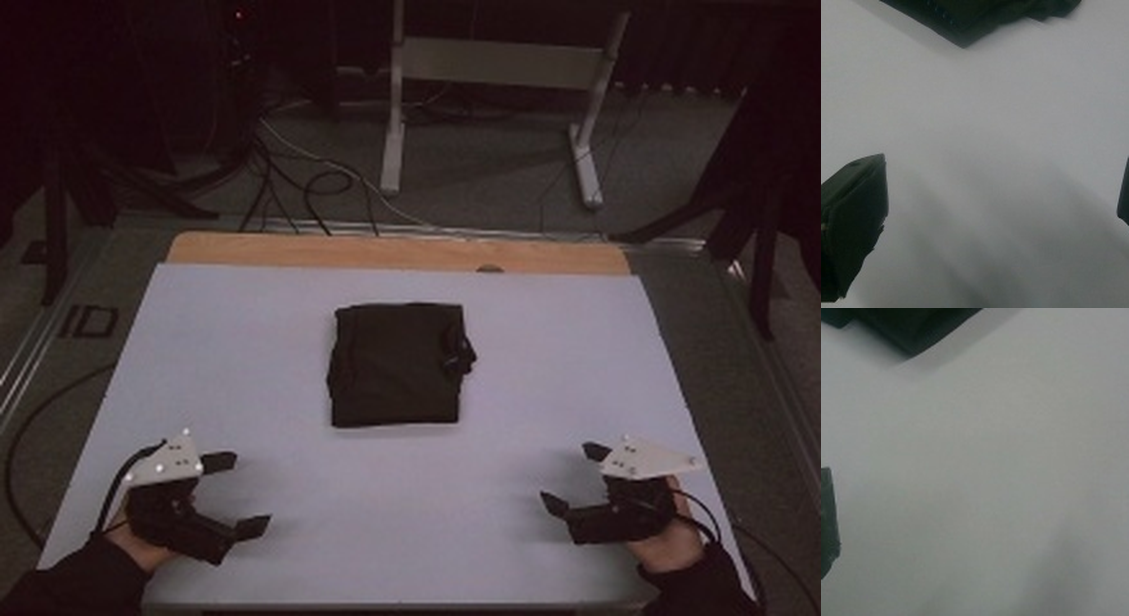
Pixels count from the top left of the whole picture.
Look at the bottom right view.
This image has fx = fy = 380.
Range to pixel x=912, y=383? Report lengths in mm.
About 203 millimetres

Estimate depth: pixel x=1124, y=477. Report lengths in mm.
About 191 millimetres

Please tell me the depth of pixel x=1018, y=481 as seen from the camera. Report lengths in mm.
About 177 millimetres

